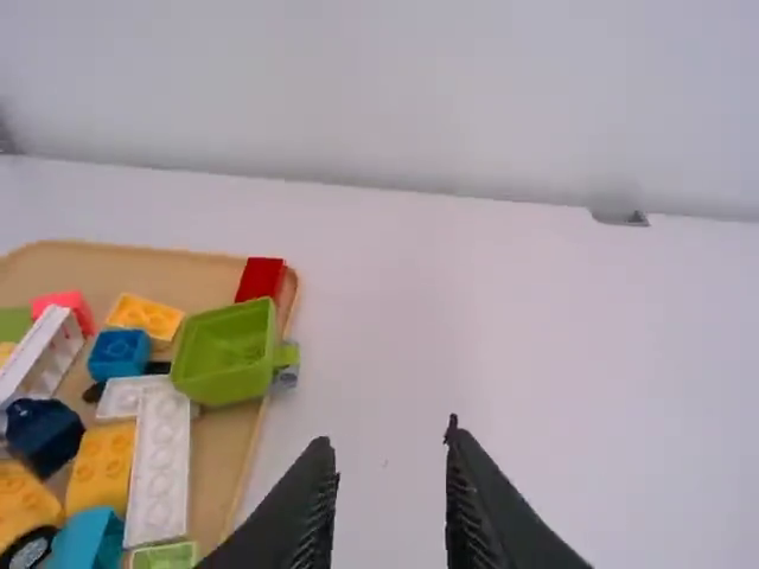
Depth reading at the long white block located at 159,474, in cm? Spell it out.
twenty-seven centimetres
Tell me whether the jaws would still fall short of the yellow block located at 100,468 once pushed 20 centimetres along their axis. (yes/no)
no
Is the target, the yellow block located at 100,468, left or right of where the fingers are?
left
